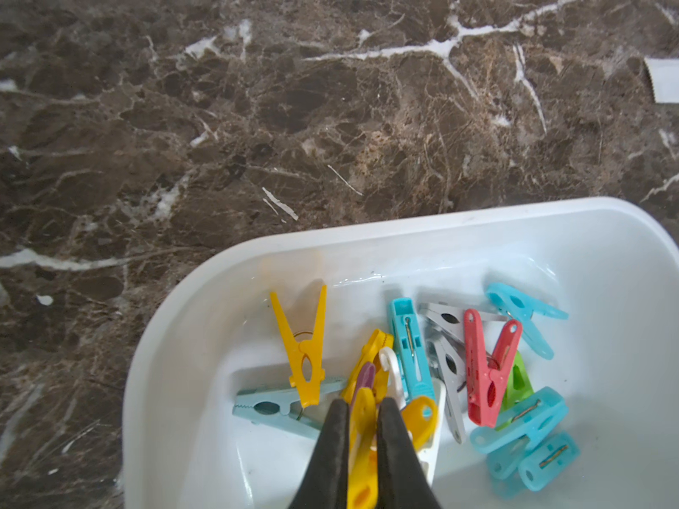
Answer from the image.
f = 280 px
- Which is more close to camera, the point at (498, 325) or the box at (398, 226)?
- The box at (398, 226).
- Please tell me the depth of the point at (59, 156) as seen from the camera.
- Approximately 0.158 m.
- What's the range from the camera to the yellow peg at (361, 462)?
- Approximately 0.092 m.
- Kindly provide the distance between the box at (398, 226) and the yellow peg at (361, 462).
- Approximately 0.076 m.
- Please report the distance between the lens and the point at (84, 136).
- Approximately 0.161 m.
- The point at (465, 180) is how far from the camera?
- Approximately 0.190 m.
